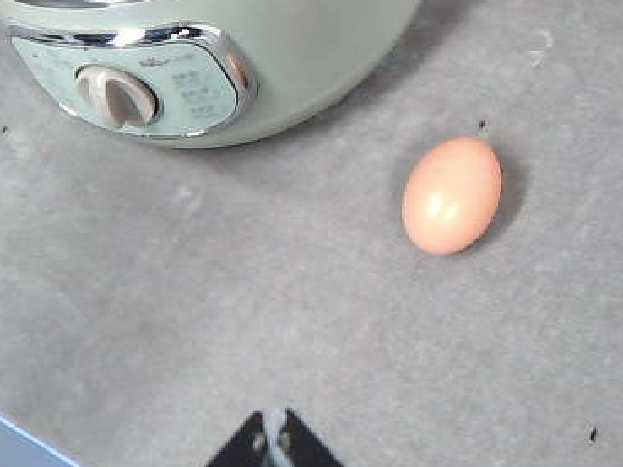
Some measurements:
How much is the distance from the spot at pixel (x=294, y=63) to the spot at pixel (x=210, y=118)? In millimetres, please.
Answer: 49 millimeters
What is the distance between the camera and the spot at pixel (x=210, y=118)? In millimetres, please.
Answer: 375 millimeters
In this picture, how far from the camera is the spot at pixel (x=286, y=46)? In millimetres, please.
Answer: 358 millimeters
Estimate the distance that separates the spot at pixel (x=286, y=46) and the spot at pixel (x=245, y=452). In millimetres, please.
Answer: 277 millimeters
